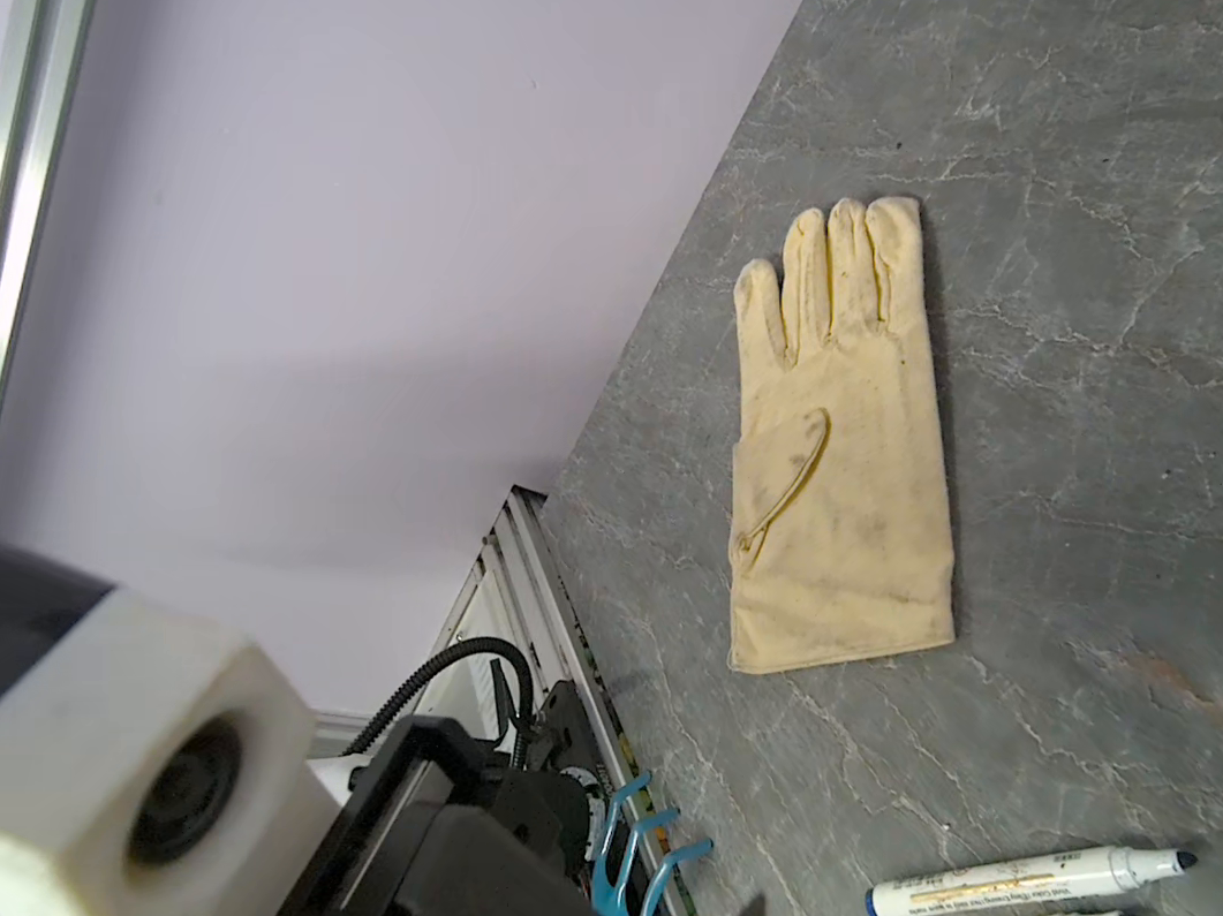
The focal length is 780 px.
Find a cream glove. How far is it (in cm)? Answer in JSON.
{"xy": [844, 444], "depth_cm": 39.3}
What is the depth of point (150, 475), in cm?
59.2
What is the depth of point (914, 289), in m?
0.376
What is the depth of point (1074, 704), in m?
0.283
